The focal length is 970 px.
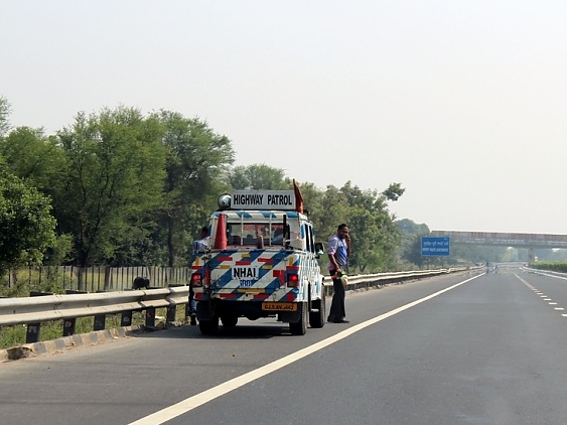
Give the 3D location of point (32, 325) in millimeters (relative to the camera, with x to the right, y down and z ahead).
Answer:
(-3403, 1537, 13138)

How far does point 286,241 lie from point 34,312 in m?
5.42

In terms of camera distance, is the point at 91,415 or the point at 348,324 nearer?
the point at 91,415

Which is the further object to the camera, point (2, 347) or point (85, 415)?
point (2, 347)

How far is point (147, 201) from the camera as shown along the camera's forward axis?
237 feet

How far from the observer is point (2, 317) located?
39.0 ft

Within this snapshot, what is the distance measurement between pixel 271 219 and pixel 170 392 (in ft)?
25.9

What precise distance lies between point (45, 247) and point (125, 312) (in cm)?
3772

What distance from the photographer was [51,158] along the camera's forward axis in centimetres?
6764

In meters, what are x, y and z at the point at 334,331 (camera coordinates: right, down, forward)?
(0.95, 2.20, 17.91)

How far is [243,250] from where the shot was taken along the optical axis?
16.2 meters

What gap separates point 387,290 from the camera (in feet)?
148

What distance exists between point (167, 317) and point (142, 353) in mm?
5270

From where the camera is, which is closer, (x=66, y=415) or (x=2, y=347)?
(x=66, y=415)

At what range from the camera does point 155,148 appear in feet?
244

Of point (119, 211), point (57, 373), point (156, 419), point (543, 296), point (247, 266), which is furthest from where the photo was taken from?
point (119, 211)

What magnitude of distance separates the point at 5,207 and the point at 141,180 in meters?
21.8

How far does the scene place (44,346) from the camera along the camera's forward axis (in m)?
13.1

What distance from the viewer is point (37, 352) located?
42.1 feet

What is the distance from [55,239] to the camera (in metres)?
53.8

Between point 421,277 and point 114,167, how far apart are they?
83.6ft

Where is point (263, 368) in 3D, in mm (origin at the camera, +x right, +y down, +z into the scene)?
(-243, 1879, 11717)

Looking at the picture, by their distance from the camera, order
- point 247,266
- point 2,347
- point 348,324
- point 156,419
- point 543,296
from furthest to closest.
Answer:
point 543,296 → point 348,324 → point 247,266 → point 2,347 → point 156,419
